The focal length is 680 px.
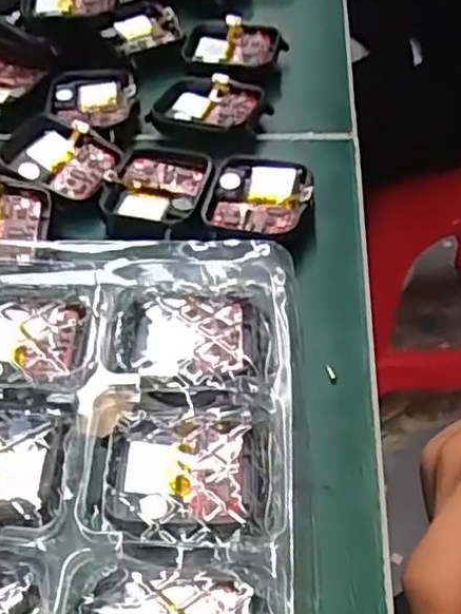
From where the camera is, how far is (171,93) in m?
0.315

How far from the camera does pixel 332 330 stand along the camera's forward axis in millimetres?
236

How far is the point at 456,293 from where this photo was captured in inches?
50.52

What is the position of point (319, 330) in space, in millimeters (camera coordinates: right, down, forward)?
(30, 10, 236)

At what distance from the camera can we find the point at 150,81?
13.03 inches

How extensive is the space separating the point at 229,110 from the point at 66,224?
91 mm

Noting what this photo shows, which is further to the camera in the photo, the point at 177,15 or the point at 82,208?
the point at 177,15

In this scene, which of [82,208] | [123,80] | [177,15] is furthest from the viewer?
[177,15]

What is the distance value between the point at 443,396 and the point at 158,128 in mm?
894

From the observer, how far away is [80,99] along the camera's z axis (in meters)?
0.320

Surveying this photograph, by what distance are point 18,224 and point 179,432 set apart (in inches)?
4.54

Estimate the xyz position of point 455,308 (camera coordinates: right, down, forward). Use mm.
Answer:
(400, 13, 1241)

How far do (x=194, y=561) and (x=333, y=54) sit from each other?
276mm

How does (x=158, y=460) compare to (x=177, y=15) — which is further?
(x=177, y=15)

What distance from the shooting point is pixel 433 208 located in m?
0.840

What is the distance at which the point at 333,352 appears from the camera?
0.229m

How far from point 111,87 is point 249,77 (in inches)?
2.37

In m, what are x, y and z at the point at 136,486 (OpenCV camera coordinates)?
(-0.026, 0.050, 0.181)

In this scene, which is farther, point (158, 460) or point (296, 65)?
point (296, 65)

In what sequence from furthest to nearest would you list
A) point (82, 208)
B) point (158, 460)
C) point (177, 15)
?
point (177, 15), point (82, 208), point (158, 460)

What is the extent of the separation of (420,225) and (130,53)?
1.887ft

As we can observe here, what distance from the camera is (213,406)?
0.633 ft

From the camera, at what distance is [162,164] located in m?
0.282
